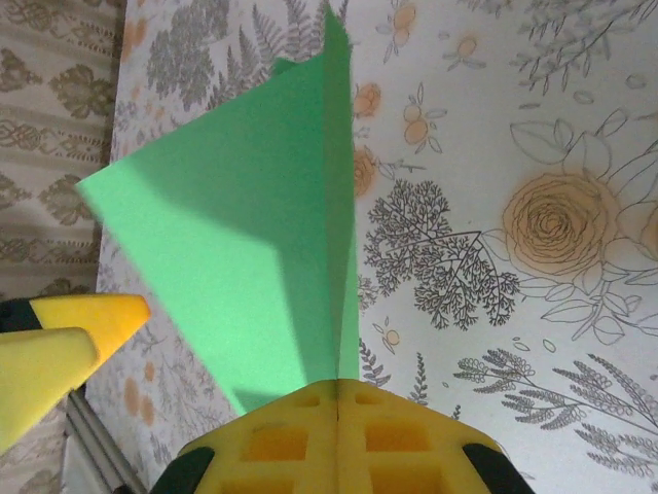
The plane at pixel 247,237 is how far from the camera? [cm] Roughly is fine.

11

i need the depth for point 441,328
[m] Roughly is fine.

0.18

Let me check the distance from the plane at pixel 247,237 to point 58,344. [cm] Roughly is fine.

8

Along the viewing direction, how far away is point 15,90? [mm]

470

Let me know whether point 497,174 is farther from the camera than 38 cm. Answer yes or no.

No

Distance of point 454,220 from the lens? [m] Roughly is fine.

0.18

